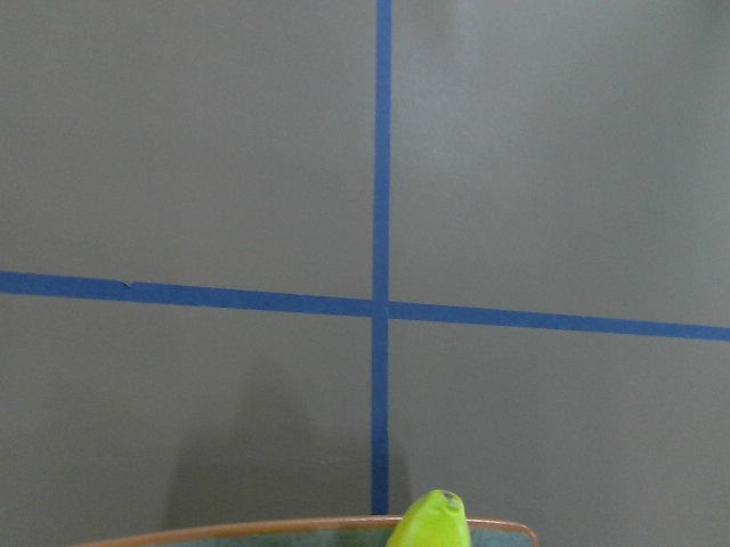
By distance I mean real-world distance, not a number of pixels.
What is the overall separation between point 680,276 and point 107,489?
1.300 feet

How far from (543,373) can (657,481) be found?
0.114 meters

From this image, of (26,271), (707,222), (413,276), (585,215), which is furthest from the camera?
(707,222)

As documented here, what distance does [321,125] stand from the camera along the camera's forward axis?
0.314 metres

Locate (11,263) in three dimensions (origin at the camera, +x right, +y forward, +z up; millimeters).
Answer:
(-167, 250, 6)

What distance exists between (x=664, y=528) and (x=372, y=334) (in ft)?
0.794

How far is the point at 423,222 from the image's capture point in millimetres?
327

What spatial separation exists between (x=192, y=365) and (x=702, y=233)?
383 millimetres

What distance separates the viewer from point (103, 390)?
25.4cm

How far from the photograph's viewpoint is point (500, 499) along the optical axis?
1.033 ft

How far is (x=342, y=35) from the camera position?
32.9 centimetres

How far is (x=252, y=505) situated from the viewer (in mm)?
269

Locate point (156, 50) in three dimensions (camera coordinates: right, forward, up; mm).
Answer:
(-114, 289, 123)

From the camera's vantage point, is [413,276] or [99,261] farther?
[413,276]

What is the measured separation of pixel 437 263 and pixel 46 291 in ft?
0.691

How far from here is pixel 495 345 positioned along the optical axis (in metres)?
0.330

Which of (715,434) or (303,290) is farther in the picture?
(715,434)

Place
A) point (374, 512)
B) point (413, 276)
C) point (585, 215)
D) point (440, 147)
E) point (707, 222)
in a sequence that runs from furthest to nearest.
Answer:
point (707, 222) > point (585, 215) > point (440, 147) > point (413, 276) > point (374, 512)

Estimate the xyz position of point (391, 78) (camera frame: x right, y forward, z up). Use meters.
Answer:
(0.017, 0.336, 0.126)

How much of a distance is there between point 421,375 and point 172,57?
0.227m

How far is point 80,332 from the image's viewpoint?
10.04 inches

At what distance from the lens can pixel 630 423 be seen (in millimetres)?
356

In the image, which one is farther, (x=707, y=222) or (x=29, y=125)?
(x=707, y=222)
